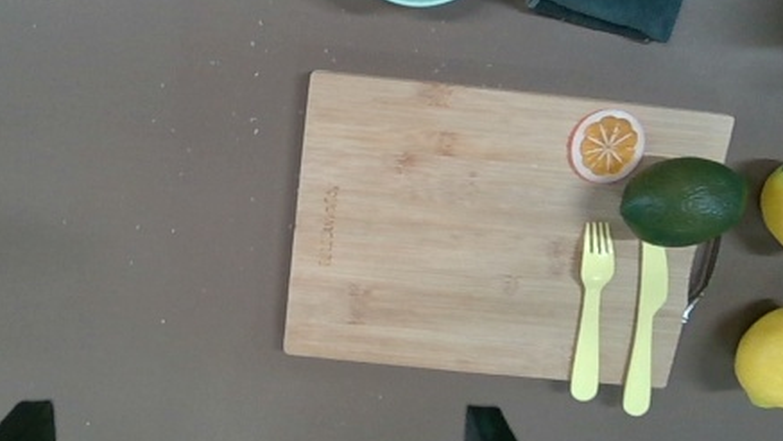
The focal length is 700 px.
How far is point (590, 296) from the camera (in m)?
0.562
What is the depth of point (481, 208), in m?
0.549
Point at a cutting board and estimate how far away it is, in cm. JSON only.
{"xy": [445, 207], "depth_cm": 54.9}
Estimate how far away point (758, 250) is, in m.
0.570
